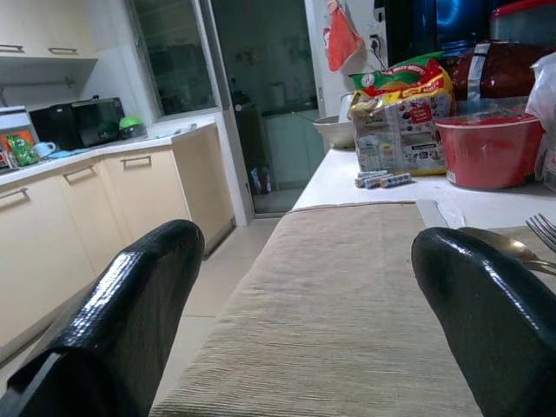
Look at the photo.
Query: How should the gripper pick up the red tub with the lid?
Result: Grip it gently around its sides and keep it upright so nothing spills.
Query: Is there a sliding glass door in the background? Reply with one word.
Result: Yes
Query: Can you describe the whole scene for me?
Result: This is a kitchen with cream cabinets and a counter along the left and a glass door at the back. On the right, a white table with a beige woven mat holds food packages, a red tub, some batteries and cutlery. Two dark, shiny gripper fingers reach in from the bottom of the view.
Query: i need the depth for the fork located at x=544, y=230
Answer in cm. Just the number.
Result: 31.5
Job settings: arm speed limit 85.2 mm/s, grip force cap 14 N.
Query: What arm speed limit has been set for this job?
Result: 85.2 mm/s
